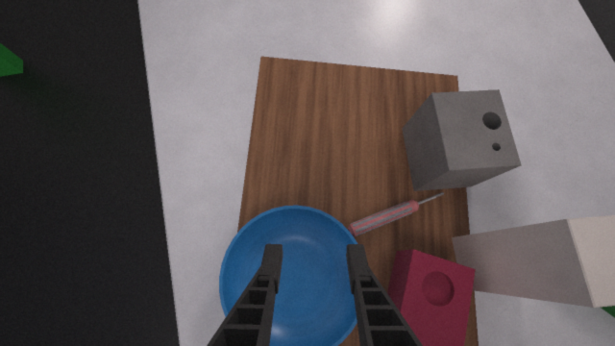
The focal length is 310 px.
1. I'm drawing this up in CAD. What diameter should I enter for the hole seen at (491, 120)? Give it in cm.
1.7
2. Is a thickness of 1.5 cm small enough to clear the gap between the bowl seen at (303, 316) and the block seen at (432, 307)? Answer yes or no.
yes
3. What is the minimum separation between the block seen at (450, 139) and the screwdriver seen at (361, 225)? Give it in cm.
0.5
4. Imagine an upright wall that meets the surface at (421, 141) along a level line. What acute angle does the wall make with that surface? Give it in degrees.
0
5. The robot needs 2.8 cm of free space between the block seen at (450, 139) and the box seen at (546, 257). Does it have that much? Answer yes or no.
yes
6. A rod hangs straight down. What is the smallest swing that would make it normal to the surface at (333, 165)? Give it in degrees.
0
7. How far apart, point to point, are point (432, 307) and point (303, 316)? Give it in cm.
11.6
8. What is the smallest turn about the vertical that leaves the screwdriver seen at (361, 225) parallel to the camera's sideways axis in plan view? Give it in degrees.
22
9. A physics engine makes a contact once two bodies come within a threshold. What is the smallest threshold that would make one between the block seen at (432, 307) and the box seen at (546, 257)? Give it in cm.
0.8
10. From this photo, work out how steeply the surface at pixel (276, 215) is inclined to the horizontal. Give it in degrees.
55
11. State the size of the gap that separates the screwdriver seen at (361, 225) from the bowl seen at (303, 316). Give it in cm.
1.4
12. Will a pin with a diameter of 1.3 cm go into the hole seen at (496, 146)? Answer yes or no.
no
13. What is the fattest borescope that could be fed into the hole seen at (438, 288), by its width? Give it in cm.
2.8
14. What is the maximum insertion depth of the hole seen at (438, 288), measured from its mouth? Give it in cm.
0.7
